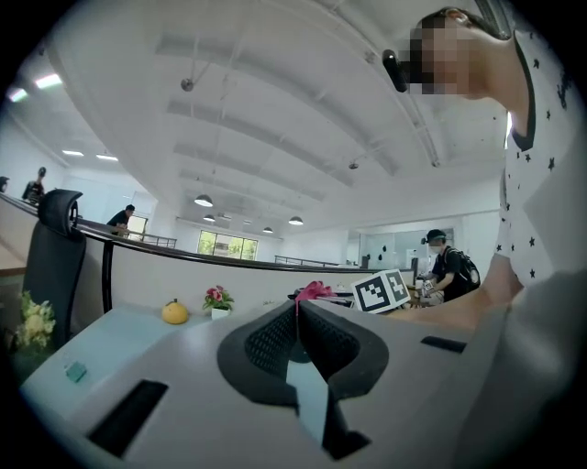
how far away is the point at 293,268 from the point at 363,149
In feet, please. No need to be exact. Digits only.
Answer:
11
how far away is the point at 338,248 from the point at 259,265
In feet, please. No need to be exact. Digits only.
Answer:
15
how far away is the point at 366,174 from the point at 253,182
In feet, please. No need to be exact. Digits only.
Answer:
12
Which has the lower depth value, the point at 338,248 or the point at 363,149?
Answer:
point at 363,149
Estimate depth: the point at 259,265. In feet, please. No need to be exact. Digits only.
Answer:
2
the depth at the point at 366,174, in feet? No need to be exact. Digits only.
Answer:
12
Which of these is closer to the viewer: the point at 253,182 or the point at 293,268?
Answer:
point at 293,268
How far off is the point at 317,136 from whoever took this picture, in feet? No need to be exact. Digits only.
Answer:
9
